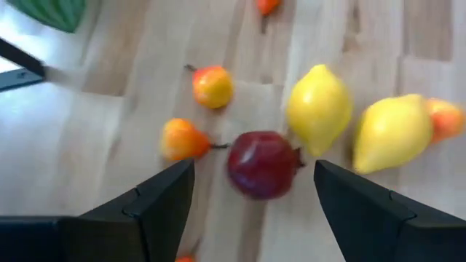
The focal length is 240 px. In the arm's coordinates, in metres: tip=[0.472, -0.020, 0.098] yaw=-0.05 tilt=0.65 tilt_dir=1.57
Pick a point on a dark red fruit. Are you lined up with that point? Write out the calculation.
Dark red fruit: at (263, 164)
Where the gripper would land if lowered straight down: (254, 180)
Gap right in the image ≈ 0.006 m
Gap up in the image ≈ 0.009 m
Image right, in the arm's axes = (cos(yaw), sin(yaw)) = (cos(-0.05), sin(-0.05)) = (0.999, -0.050)
Image up, in the arm's axes = (-sin(yaw), cos(yaw)) = (0.050, 0.999)
Move = gap right × image right + gap up × image up = 0.006 × (0.999, -0.050) + 0.009 × (0.050, 0.999) = (0.006, 0.009) m
New position = tip + move = (0.472, -0.020) + (0.006, 0.009) = (0.478, -0.011) m
Length of the move = √(0.006² + 0.009²) = 0.011 m
Lined up (within 0.02 m)? 0.011 < 0.02, so yes
